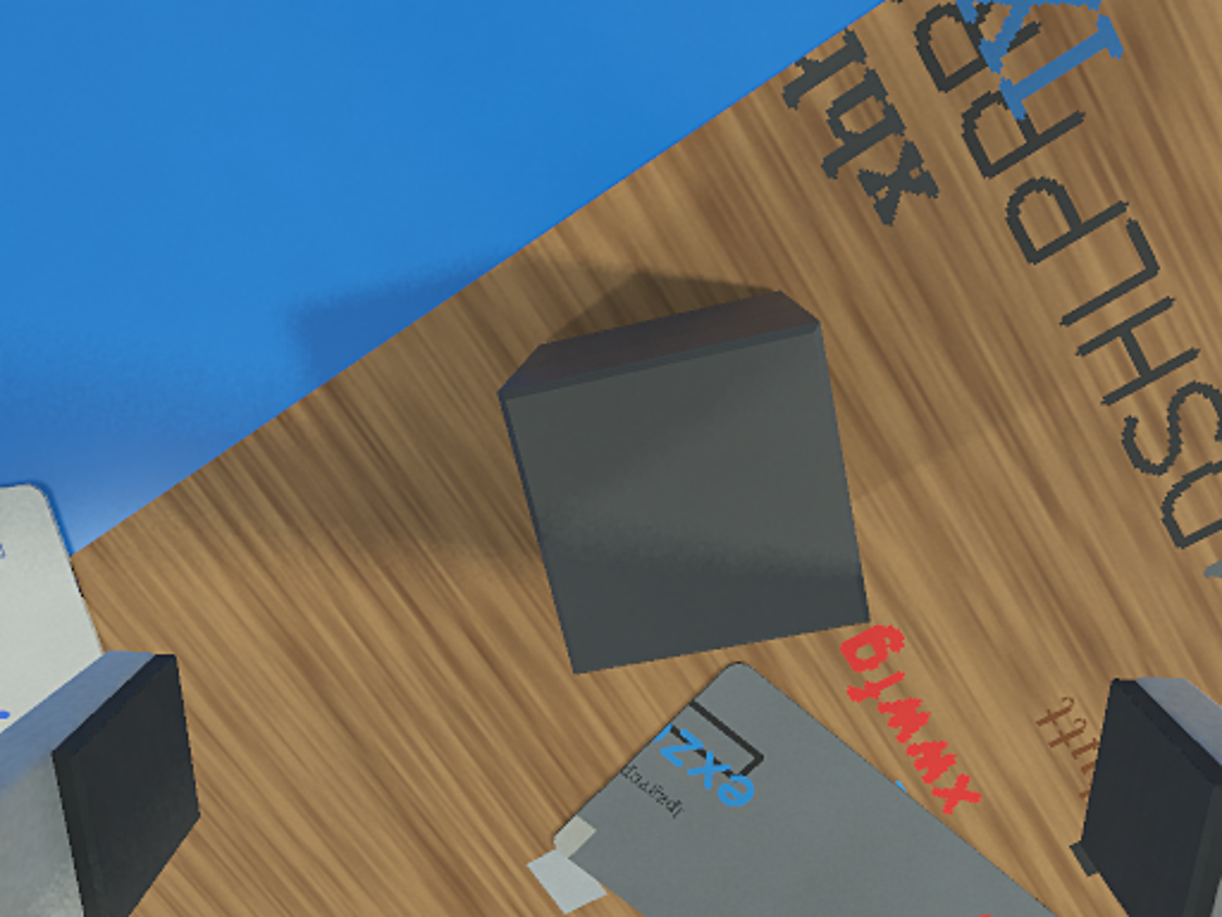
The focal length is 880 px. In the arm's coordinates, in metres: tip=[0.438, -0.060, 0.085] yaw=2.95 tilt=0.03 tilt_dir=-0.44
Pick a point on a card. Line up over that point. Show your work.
Card: pixel (774, 825)
Where the gripper would land: (640, 654)
Gap right in the image ~ 0.025 m
Gap up in the image ~ -0.055 m
Image right, in the arm's axes = (cos(yaw), sin(yaw)) = (cos(2.95), sin(2.95)) = (-0.982, 0.190)
Image up, in the arm's axes = (-sin(yaw), cos(yaw)) = (-0.190, -0.982)
Move = gap right * image right + gap up * image up = 0.025 * (-0.982, 0.190) + (-0.055) * (-0.190, -0.982) = (-0.014, 0.059) m
Target = tip + move = (0.438, -0.060) + (-0.014, 0.059) = (0.424, -0.001) m
Distance to move = sqrt((-0.014)**2 + 0.059**2) = 0.061 m
Lined up to begin with (within 0.02 m)? 0.061 >= 0.02, so no
